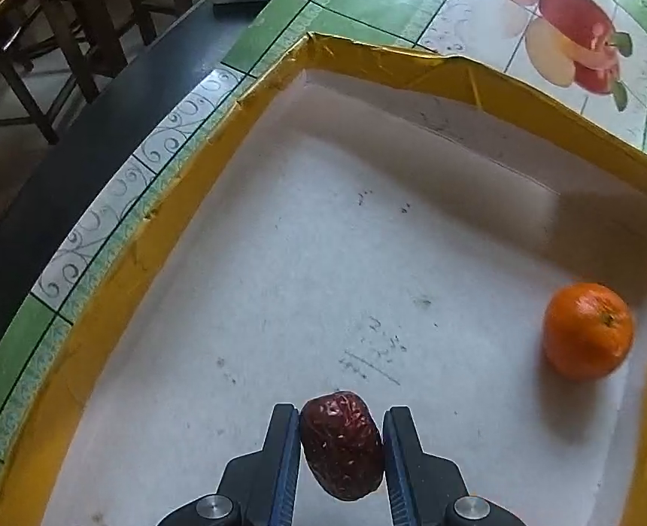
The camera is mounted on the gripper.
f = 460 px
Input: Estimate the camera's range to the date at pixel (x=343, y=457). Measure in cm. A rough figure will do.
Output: Maybe 10cm.
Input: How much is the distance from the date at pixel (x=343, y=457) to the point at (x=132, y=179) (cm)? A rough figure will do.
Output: Roughly 13cm in a straight line.
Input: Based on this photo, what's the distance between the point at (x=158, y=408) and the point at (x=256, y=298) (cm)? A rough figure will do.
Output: Around 5cm, point to point.
